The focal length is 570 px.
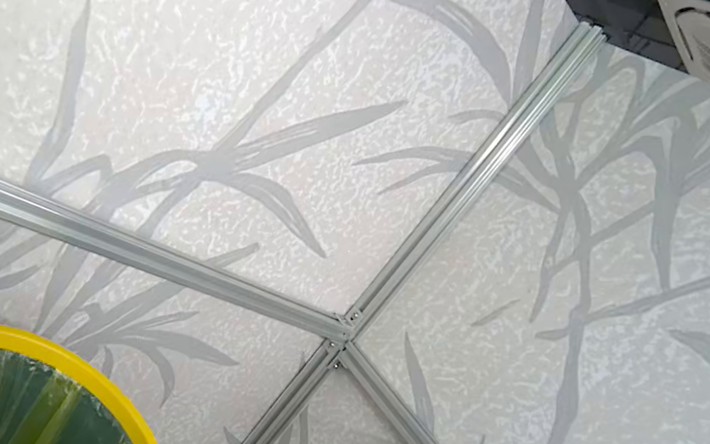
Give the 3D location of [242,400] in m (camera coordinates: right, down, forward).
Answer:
(-0.203, 0.301, 0.998)

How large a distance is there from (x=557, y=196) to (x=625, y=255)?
0.119 metres

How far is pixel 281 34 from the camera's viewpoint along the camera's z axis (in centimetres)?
67.5

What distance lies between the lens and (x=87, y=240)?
2.070 feet

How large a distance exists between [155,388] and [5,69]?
1.732 ft

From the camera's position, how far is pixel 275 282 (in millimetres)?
881

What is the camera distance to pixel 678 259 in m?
0.831

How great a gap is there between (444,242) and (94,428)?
25.03 inches

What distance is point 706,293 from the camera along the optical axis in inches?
31.59

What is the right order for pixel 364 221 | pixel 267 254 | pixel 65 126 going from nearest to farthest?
pixel 65 126 < pixel 267 254 < pixel 364 221

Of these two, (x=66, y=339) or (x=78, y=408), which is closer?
(x=78, y=408)

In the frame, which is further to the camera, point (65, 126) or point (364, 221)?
point (364, 221)

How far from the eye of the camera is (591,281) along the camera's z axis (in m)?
0.872

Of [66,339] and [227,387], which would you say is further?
[227,387]

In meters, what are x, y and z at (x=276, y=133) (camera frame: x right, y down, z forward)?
(-0.105, -0.105, 0.742)

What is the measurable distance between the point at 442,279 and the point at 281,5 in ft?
1.642

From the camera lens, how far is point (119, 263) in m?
0.693

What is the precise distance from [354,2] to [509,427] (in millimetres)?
569

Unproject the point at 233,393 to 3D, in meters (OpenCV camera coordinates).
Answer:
(-0.215, 0.283, 0.971)

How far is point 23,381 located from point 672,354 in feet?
2.455

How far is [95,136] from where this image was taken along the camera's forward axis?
23.24 inches

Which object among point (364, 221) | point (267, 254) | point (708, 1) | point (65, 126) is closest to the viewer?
point (65, 126)

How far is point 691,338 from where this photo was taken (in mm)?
794
